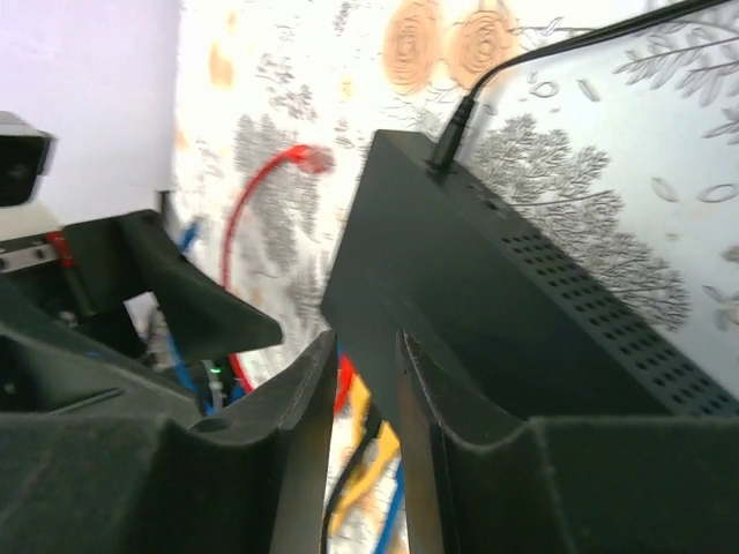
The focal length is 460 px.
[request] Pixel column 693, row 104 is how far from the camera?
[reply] Close to 0.110 m.
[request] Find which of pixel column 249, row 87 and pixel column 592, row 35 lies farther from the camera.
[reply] Pixel column 249, row 87 is further away.
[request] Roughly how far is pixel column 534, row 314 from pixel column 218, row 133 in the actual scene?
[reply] Somewhere around 0.369 m.
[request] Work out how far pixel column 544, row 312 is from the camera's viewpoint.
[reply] It's roughly 0.122 m from the lens.
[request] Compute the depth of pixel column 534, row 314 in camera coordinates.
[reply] It's about 0.125 m away.
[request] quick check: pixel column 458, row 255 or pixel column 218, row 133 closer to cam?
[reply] The closer one is pixel column 458, row 255.
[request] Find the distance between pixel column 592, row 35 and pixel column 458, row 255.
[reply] They're about 0.073 m apart.
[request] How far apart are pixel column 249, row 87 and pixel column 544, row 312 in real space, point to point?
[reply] Roughly 0.299 m.
